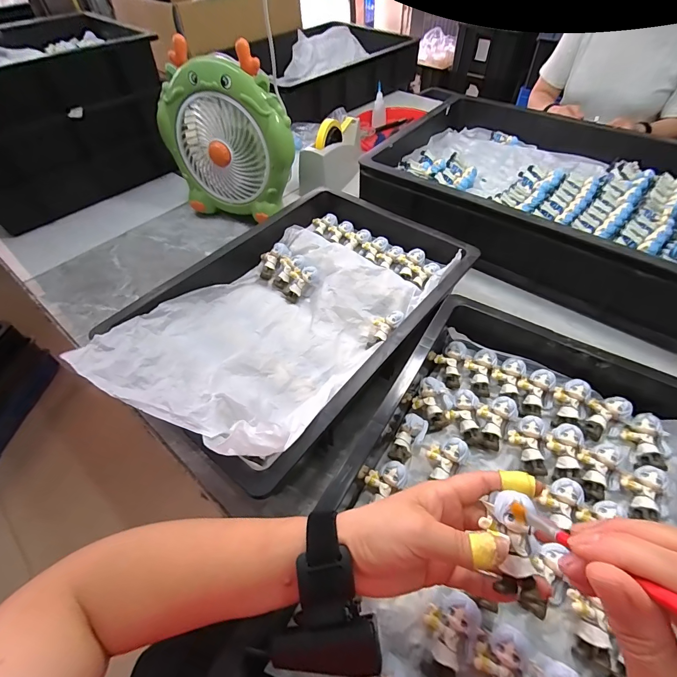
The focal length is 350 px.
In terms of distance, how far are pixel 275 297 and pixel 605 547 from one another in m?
0.467

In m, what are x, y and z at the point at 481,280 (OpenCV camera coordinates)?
(0.247, -0.100, 0.607)

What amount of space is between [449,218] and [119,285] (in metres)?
0.610

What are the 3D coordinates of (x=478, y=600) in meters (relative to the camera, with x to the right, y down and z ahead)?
(0.117, 0.219, 0.293)

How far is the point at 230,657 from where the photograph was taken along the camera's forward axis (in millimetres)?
243

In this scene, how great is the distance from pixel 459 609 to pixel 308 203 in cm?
57.8

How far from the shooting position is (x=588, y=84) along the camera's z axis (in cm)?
96.8

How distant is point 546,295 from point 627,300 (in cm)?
10.7

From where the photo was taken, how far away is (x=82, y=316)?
61.9 cm

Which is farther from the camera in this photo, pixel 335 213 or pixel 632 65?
pixel 632 65

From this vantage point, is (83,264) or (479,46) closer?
(83,264)

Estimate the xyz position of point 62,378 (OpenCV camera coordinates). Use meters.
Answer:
(-1.589, 0.230, 2.020)

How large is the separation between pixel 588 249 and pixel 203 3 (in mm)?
1166

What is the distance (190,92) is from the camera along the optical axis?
1.854 ft

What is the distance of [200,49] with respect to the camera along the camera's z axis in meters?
1.021

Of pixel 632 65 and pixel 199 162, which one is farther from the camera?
pixel 632 65

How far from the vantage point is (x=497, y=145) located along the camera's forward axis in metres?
0.769

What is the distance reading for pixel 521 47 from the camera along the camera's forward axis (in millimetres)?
1821

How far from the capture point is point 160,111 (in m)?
0.606

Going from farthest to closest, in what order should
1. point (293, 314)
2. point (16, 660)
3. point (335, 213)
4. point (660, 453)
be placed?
point (335, 213) > point (293, 314) > point (660, 453) > point (16, 660)

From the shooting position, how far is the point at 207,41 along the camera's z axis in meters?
1.018

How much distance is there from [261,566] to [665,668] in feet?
0.678

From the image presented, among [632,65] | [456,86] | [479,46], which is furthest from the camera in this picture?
[456,86]
